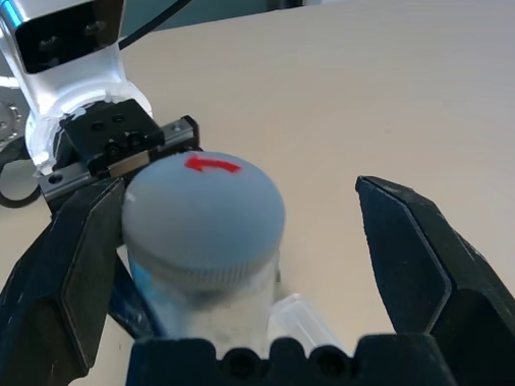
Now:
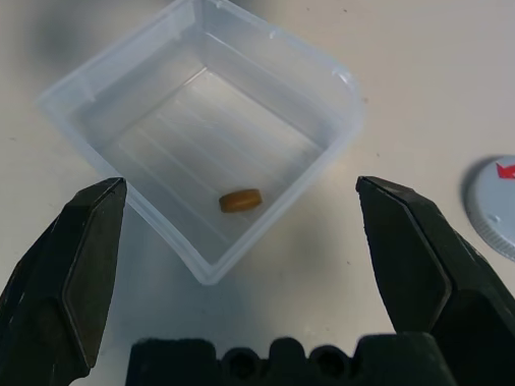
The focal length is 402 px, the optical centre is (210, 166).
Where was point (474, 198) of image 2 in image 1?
out of view
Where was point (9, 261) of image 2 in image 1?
out of view
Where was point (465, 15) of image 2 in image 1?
hidden
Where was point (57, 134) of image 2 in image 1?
hidden
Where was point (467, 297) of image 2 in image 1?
on the gripper
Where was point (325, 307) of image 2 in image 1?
out of view
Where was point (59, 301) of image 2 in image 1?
on the gripper
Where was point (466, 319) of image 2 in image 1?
on the gripper
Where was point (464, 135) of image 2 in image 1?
out of view
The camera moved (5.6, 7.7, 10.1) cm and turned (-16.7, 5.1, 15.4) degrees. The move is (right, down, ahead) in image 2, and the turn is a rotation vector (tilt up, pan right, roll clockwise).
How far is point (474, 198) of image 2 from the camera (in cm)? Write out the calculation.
Match in image 1: out of view, so can't triangulate
Depth ≈ 19.1 cm
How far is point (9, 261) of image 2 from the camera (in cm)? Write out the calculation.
Match in image 1: out of view, so can't triangulate
Depth ≈ 19.9 cm
